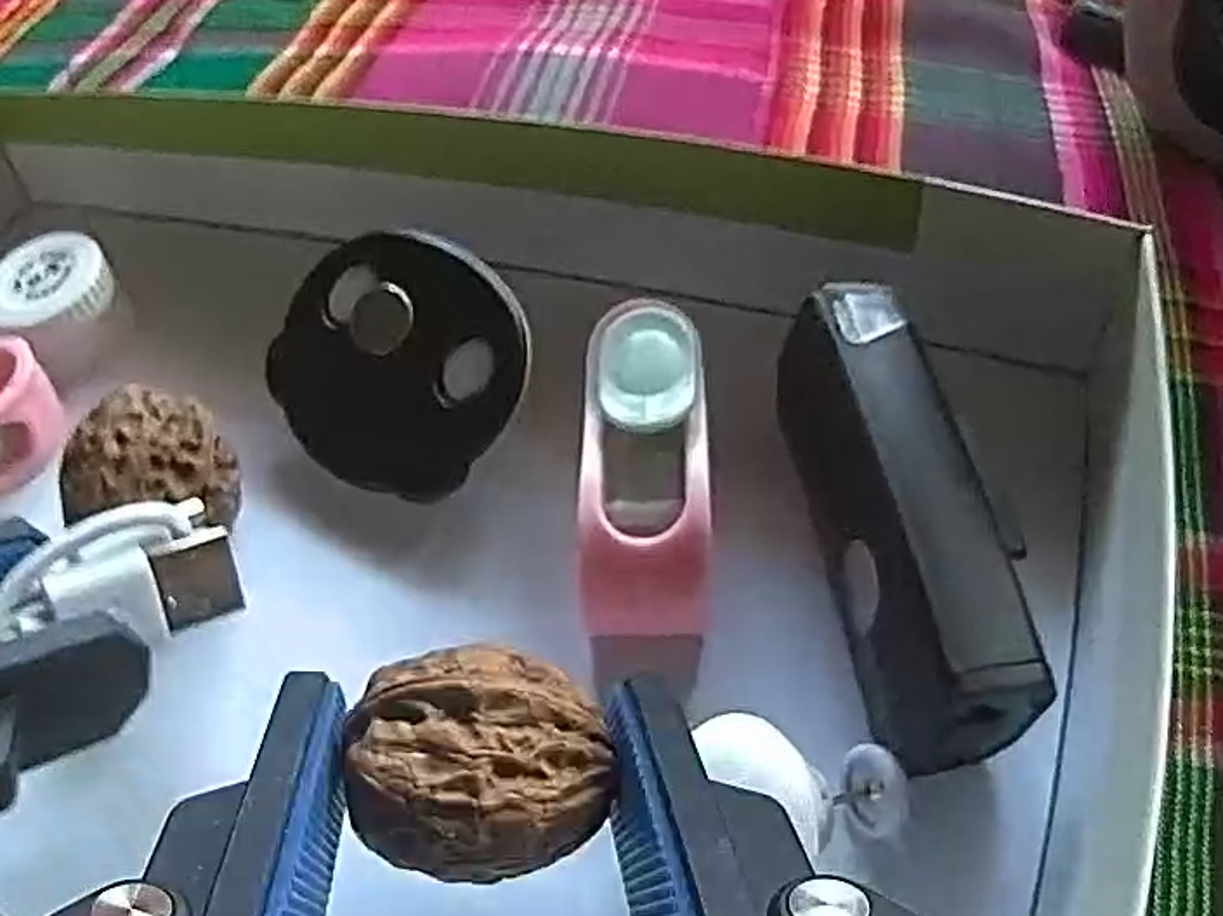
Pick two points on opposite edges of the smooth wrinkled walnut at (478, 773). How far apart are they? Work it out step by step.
Physical size ≈ 2.6 cm
Opposite edges: (478, 646), (478, 882)
Apparent size = 882 - 646 = 236 px
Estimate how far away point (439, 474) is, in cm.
16.3
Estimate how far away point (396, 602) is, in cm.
16.1
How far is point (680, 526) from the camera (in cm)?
13.7
